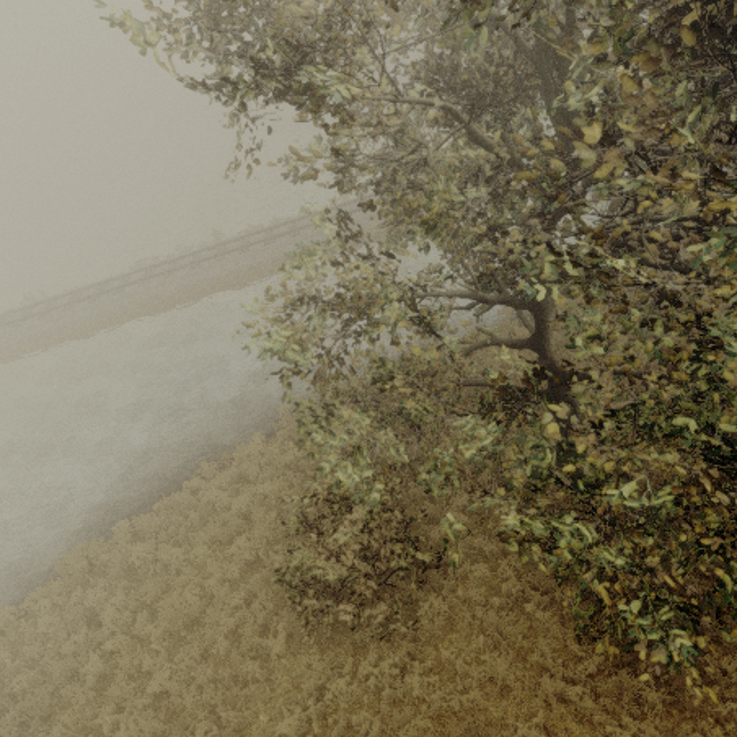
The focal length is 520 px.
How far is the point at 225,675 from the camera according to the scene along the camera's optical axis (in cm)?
1068

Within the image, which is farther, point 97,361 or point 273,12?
point 97,361

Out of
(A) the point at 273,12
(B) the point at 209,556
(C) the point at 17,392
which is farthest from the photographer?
(C) the point at 17,392

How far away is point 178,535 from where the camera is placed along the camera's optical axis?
1368cm

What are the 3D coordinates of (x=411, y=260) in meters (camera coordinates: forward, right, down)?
(23.96, 1.97, -5.10)

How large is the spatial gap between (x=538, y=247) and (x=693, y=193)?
12.0 ft

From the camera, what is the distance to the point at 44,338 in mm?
26205

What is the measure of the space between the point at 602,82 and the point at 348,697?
1056cm

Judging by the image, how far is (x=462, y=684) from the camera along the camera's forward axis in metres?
9.65

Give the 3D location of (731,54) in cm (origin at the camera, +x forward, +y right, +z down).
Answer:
(439, 310, -270)

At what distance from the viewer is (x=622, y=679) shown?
29.2 feet

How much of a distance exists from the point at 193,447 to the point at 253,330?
6.81 m

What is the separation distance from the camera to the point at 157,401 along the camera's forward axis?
778 inches

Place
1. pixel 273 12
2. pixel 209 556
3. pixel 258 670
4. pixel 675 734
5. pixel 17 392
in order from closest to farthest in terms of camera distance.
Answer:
pixel 273 12, pixel 675 734, pixel 258 670, pixel 209 556, pixel 17 392

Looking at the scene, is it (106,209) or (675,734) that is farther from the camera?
(106,209)

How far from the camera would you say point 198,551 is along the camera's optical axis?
43.3 ft

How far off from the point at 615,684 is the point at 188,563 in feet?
31.7

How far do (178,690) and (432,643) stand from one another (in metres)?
5.16

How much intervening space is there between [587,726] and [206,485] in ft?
34.2

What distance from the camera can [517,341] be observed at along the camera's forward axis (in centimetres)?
1039

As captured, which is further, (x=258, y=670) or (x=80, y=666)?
(x=80, y=666)
